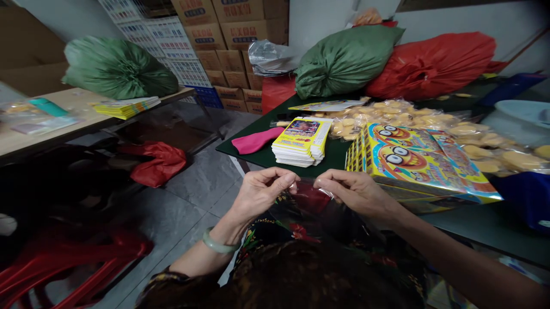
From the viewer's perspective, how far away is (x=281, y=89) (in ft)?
4.253

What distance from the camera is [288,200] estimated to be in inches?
21.94

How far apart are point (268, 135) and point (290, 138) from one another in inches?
5.46

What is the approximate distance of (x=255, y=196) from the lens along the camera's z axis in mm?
178

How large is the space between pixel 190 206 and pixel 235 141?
105.1cm

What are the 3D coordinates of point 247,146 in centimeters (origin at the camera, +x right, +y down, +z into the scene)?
(-9.0, -2.8, 46.4)

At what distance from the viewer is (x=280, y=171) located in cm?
20.0

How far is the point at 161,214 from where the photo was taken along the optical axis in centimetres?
111.6

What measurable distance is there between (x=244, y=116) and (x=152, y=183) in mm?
1384

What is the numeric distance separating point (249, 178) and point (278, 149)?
0.194 metres

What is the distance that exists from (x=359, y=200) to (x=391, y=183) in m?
0.110

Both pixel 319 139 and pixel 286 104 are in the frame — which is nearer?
pixel 319 139

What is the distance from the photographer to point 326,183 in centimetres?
19.0

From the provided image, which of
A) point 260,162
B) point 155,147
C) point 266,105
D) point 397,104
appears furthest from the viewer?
point 266,105

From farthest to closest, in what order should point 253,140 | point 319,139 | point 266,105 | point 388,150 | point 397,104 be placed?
point 266,105 → point 397,104 → point 253,140 → point 319,139 → point 388,150

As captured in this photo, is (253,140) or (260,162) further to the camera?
(253,140)

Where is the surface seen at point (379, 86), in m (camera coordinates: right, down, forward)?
(0.524, -0.440, 0.671)

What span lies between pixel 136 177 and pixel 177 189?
36.2 cm

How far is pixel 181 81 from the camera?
7.081 feet

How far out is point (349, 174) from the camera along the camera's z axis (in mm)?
181

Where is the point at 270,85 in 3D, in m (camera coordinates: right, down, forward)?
(-0.031, -0.884, 1.338)

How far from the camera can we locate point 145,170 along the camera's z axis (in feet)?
4.004

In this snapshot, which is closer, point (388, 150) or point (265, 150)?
point (388, 150)
